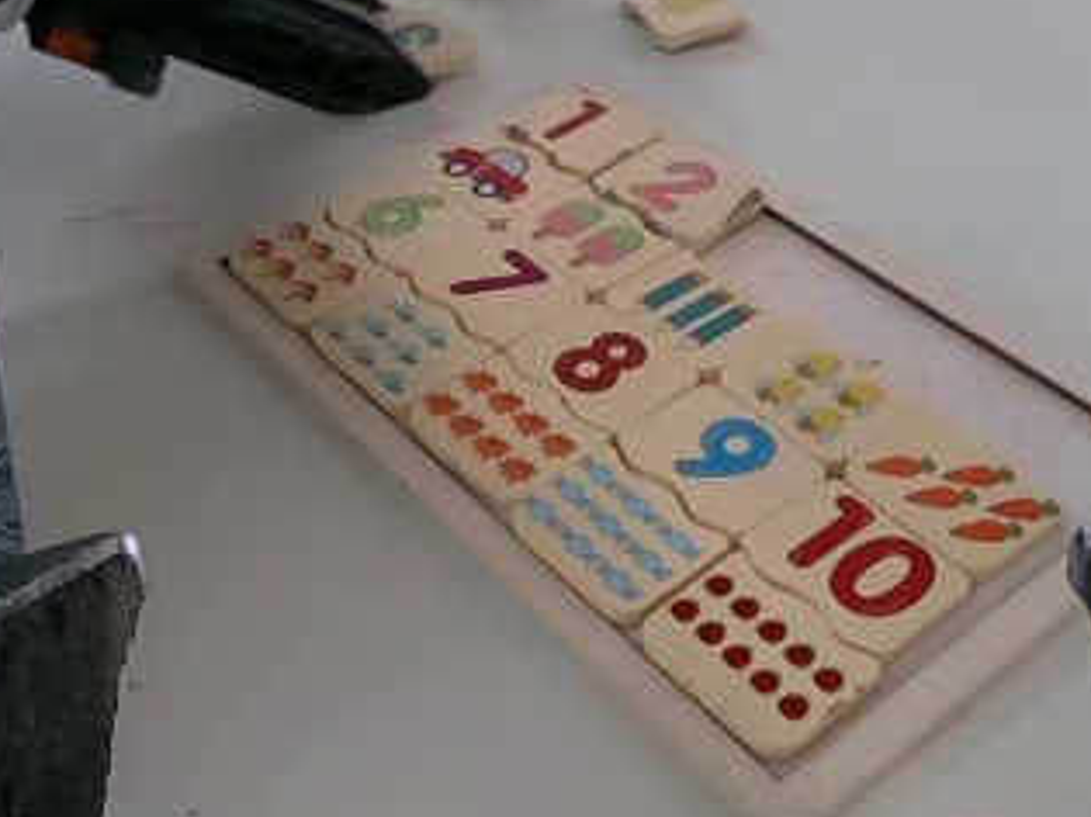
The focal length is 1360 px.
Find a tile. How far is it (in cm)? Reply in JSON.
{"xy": [742, 645], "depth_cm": 23.9}
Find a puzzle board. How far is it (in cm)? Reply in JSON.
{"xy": [791, 524], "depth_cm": 25.7}
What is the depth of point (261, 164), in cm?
36.0
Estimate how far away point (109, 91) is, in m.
0.393
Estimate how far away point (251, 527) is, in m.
0.272
